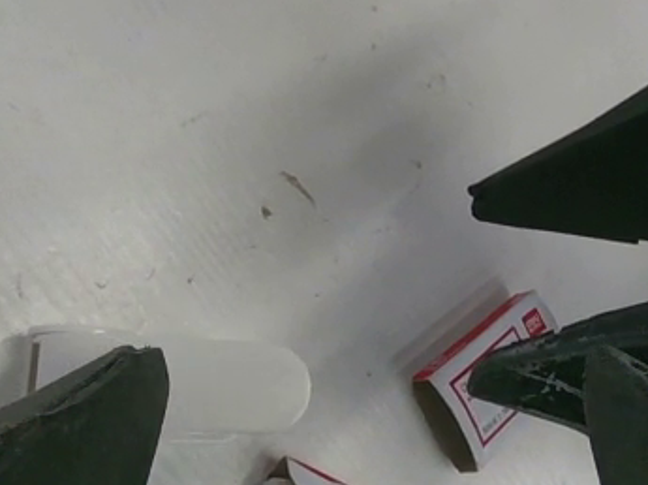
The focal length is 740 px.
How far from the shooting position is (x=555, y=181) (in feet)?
0.747

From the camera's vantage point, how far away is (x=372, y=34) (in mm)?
284

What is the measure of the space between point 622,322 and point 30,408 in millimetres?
121

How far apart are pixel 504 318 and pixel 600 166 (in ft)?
0.249

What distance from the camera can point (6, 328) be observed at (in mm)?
190

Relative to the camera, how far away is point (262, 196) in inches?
9.47

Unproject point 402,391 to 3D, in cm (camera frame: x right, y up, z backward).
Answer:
(2.8, -5.2, -25.5)

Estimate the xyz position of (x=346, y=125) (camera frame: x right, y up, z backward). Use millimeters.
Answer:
(8, 42, -267)

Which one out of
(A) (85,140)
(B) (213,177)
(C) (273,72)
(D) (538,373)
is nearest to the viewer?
(D) (538,373)

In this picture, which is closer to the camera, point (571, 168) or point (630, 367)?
point (630, 367)

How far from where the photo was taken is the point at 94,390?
11.8 cm

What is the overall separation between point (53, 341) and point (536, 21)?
26.3cm

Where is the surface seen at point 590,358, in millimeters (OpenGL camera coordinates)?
(53, -23, -141)

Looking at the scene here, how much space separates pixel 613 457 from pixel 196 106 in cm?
16.3

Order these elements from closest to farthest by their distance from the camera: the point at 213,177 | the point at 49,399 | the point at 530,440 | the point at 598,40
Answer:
the point at 49,399 → the point at 213,177 → the point at 530,440 → the point at 598,40

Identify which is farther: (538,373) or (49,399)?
(538,373)

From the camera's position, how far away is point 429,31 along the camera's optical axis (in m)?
0.303

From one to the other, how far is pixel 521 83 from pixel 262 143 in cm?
14.4

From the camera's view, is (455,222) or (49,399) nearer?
(49,399)

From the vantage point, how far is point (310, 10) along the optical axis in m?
0.270

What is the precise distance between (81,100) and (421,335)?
138 millimetres

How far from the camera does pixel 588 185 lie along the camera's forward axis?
0.226 metres

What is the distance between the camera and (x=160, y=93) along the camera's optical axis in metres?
0.228
